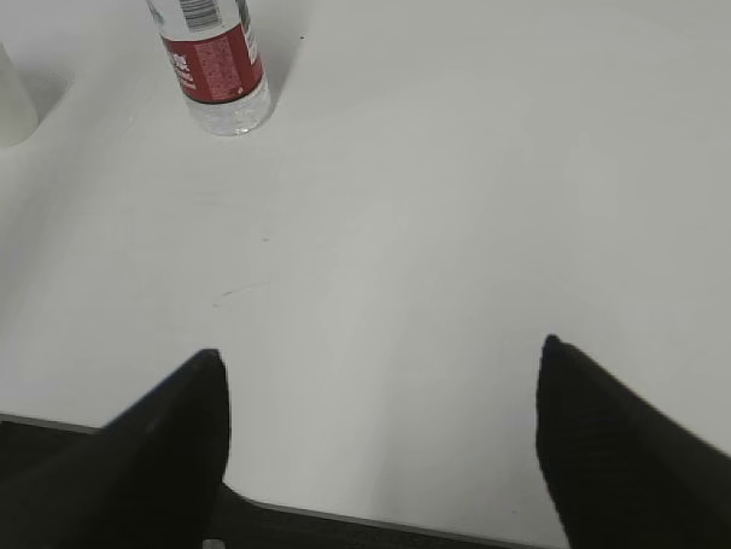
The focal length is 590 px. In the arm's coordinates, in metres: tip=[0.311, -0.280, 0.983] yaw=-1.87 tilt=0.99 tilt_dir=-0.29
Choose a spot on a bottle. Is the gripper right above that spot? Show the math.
Bottle: pixel (214, 59)
Going straight down, the gripper lands at: (386, 533)
Gap right in the picture ≈ -0.109 m
Gap up in the picture ≈ 0.282 m
Picture right, in the arm's axes = (cos(yaw), sin(yaw)) = (cos(-1.87), sin(-1.87)) = (-0.295, -0.956)
Picture up, in the arm's axes = (-sin(yaw), cos(yaw)) = (0.956, -0.295)
Move = gap right × picture right + gap up × picture up = -0.109 × (-0.295, -0.956) + 0.282 × (0.956, -0.295) = (0.302, 0.021) m
Goal = tip + move = (0.311, -0.280) + (0.302, 0.021) = (0.613, -0.259) m
Length of the move = √(0.302² + 0.021²) = 0.303 m
Lined up (within 0.02 m)? 0.303 ≥ 0.02, so no
